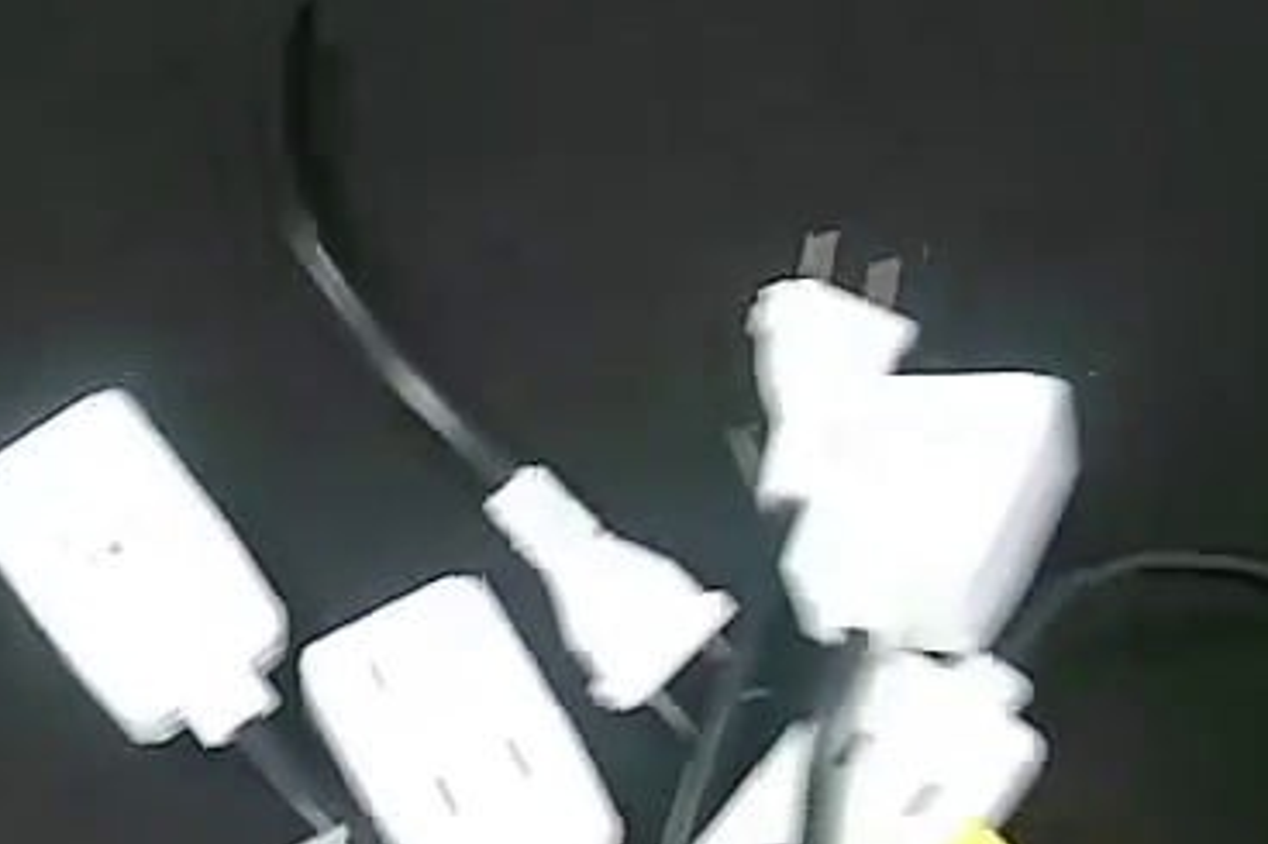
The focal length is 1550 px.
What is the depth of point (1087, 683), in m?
0.251
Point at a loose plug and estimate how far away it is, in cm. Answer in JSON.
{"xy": [604, 594], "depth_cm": 23.8}
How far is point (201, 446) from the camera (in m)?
0.255
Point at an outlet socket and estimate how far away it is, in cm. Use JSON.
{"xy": [456, 759], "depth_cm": 22.2}
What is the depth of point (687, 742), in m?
0.244
